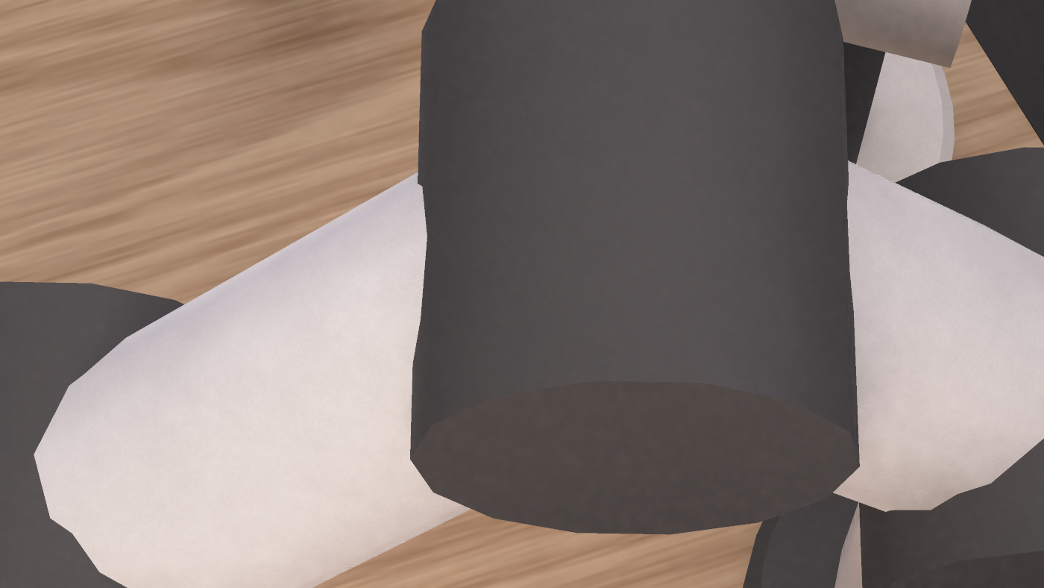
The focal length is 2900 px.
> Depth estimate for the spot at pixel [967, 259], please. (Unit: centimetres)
62.1cm
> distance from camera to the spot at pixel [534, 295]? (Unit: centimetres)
55.2cm
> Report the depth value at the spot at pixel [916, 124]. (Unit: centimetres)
88.1cm
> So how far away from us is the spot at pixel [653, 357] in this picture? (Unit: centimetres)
54.1cm
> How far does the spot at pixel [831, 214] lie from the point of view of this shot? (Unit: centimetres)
57.7cm
